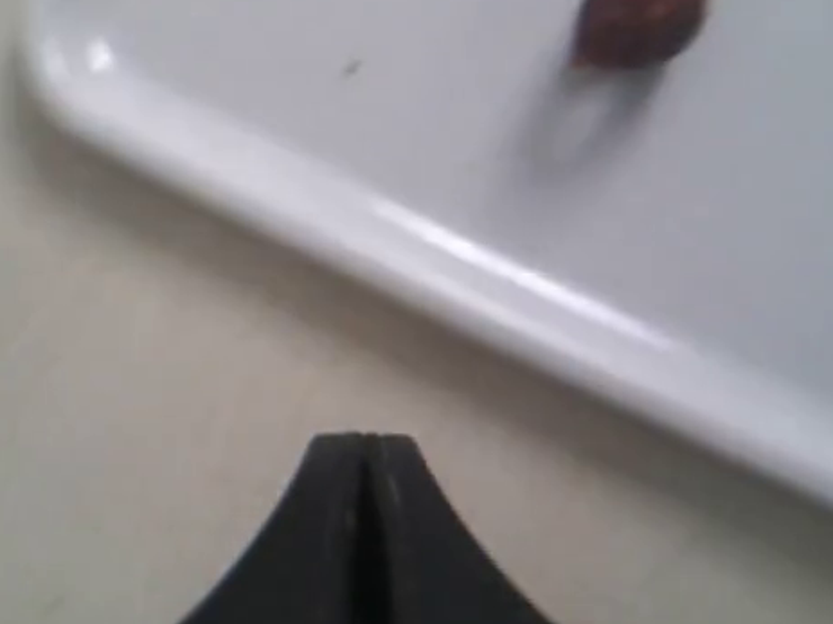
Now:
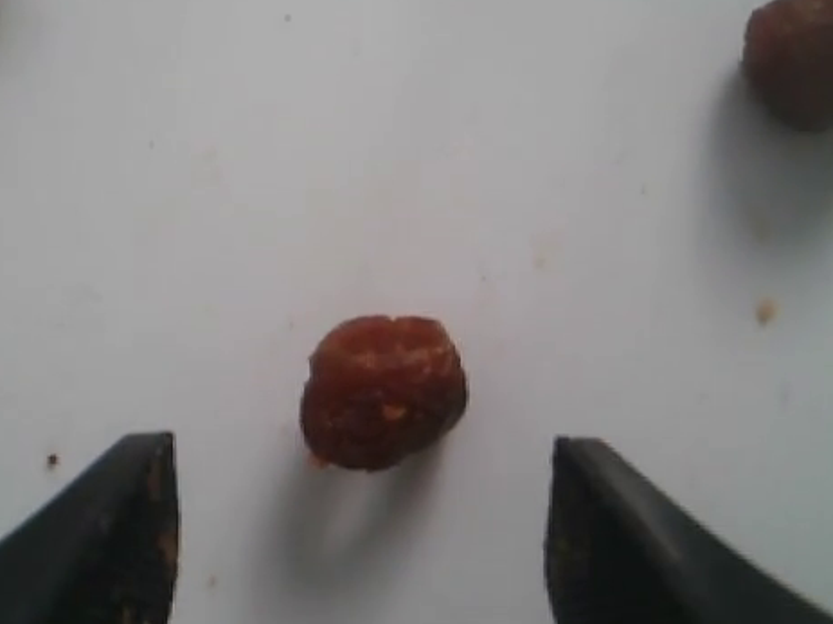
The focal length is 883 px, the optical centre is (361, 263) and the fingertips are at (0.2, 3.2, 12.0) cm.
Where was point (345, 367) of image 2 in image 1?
out of view
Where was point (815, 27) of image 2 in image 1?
out of view
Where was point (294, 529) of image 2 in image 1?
[538, 131]
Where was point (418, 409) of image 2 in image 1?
[674, 14]
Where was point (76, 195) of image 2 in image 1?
out of view
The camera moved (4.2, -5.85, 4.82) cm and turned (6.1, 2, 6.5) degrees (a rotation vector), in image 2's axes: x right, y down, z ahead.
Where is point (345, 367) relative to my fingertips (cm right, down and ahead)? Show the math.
Match in image 1: out of view, so can't triangulate
Depth ≈ 13.3 cm
Right of the camera = (x - centre x) × depth / focal length = (345 - 361) × 13.3 / 883 = -0.2 cm
Down from the camera = (y - centre y) × depth / focal length = (367 - 263) × 13.3 / 883 = 1.6 cm
From the fingertips = (right, down, depth) - fingertips = (-0.2, 1.6, 13.3) - (0.2, 3.2, 12.0) = (-0.4, -1.6, 1.3) cm
Is that point where the fingertips would close? no
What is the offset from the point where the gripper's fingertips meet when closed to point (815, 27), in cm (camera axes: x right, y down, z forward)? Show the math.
Match in image 1: out of view, so can't triangulate
Depth ≈ 14.1 cm
Right of the camera = (x - centre x) × depth / focal length = (815 - 361) × 14.1 / 883 = 7.2 cm
Down from the camera = (y - centre y) × depth / focal length = (27 - 263) × 14.1 / 883 = -3.8 cm
From the fingertips = (right, down, depth) - fingertips = (7.2, -3.8, 14.1) - (0.2, 3.2, 12.0) = (7.0, -7.0, 2.1) cm
Is that point where the fingertips would close? no
